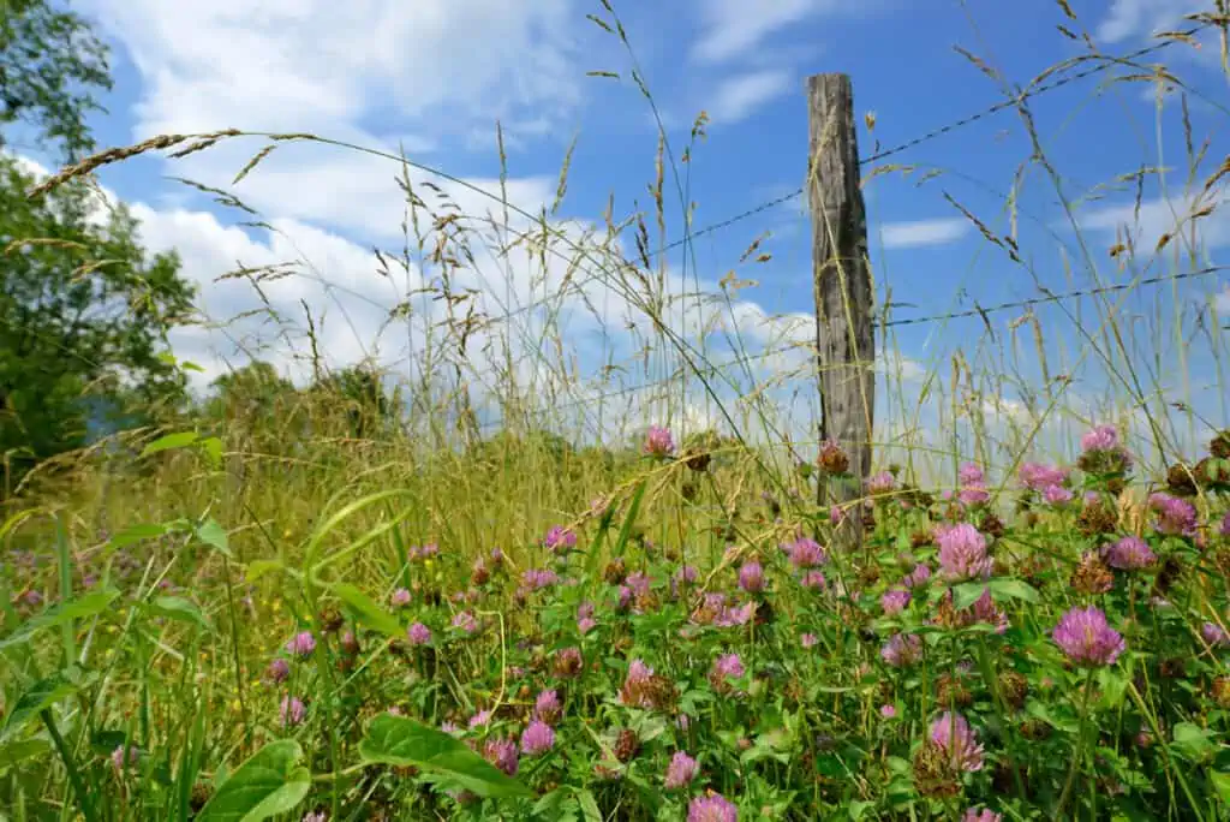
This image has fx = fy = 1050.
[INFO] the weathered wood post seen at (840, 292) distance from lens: 8 feet
